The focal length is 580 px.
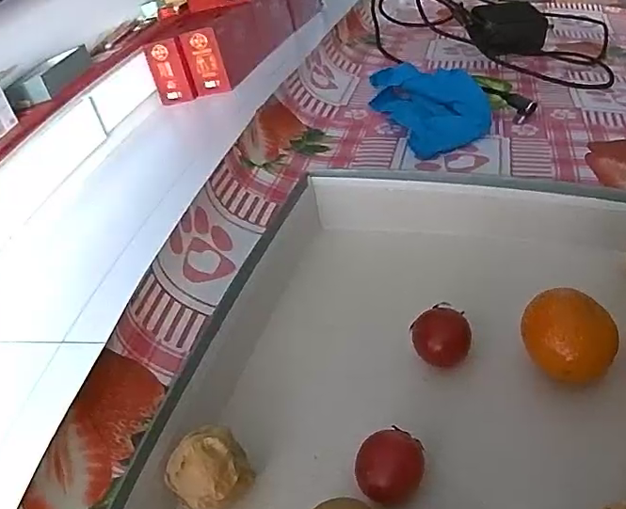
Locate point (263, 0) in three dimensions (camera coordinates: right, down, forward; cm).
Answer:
(-23.8, -117.8, 246.2)

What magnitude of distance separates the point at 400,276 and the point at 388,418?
86mm

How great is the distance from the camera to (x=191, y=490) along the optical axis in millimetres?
183

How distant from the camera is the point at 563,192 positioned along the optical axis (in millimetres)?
265

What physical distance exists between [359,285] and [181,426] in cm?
11.3

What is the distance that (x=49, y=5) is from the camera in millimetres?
1974

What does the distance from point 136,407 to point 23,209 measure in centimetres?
163.5

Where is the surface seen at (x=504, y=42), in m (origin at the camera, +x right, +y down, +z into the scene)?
(0.172, -0.212, 0.509)

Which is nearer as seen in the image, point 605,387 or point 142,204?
point 605,387

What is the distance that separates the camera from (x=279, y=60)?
96.19 inches

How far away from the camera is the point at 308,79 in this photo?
460mm

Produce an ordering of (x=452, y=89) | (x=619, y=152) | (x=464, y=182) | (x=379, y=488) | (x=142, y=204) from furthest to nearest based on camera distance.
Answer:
(x=142, y=204)
(x=452, y=89)
(x=619, y=152)
(x=464, y=182)
(x=379, y=488)

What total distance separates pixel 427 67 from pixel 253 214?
10.72 inches

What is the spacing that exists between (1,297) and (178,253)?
1.401 m

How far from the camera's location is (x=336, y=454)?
20.2 cm

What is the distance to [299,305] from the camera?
275 mm

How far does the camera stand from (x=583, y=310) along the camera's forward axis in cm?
19.3

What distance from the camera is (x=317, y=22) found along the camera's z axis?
2.889 metres

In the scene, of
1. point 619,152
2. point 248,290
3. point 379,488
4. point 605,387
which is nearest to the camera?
point 379,488

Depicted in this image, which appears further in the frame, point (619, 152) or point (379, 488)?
point (619, 152)

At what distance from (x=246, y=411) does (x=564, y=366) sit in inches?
4.99

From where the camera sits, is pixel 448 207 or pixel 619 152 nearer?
pixel 448 207

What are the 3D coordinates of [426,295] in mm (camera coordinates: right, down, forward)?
(52, 18, 262)
